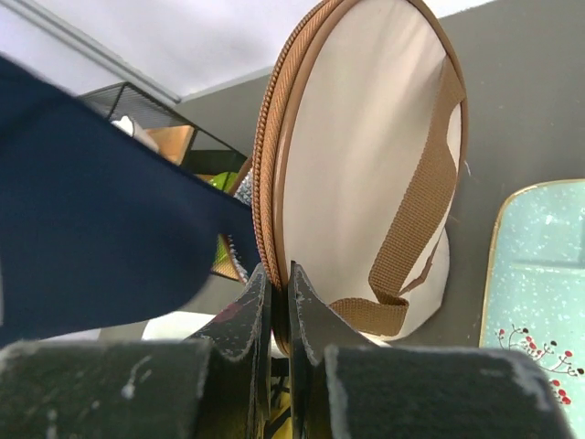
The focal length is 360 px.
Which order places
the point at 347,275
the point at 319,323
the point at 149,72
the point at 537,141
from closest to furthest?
the point at 319,323 → the point at 347,275 → the point at 537,141 → the point at 149,72

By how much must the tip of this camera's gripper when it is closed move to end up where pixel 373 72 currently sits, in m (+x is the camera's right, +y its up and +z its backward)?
(0.038, 0.083, -0.001)

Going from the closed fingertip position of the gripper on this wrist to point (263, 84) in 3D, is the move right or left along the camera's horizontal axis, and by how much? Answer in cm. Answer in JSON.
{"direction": "left", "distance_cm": 4.9}

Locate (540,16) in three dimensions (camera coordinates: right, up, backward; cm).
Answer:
(25.7, 21.3, -36.7)

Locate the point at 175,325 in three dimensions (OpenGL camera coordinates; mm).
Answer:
(-141, -124, -433)

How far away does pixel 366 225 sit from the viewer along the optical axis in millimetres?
167

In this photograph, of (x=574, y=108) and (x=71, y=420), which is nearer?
(x=71, y=420)

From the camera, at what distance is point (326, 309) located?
9.5 centimetres

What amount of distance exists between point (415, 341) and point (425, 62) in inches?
10.35

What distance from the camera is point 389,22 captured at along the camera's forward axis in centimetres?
14.9

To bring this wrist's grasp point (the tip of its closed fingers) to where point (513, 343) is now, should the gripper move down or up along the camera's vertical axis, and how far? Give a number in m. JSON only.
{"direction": "down", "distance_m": 0.076}

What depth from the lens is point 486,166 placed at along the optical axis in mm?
353

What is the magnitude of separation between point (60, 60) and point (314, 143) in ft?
2.637

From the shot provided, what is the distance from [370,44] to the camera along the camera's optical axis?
0.476 ft

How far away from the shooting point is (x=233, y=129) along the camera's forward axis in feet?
2.188

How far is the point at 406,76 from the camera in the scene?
166 mm

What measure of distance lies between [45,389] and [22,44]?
2.861 ft

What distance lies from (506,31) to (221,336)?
458 mm

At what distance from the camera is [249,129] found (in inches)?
25.04

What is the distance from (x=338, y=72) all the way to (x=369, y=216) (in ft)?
0.215

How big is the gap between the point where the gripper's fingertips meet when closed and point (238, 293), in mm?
385

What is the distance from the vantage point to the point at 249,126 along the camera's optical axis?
0.636 m

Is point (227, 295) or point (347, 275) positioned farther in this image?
point (227, 295)

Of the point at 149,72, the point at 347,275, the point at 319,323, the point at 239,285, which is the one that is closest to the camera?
the point at 319,323

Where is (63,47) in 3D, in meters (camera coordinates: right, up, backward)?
(-0.462, 0.354, -0.714)

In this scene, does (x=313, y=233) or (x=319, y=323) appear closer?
(x=319, y=323)

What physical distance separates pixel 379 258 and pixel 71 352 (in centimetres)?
15.8
